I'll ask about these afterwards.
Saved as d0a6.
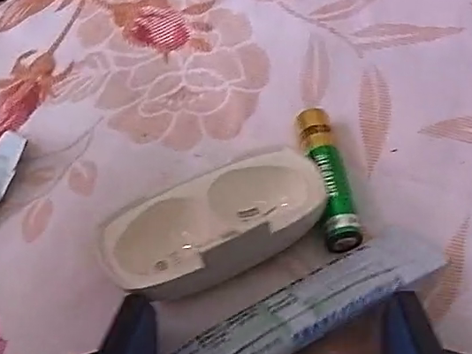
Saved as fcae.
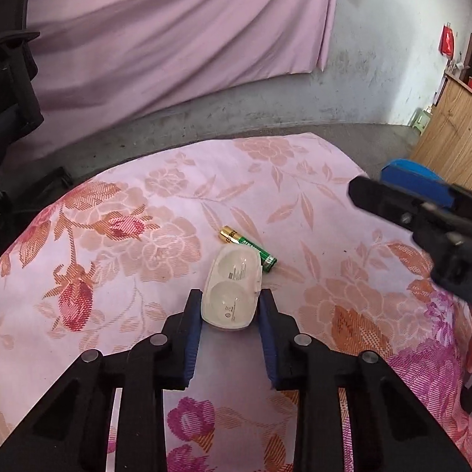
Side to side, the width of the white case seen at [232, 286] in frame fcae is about 1.1 in.
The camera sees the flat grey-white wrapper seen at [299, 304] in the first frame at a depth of 4.3 in.
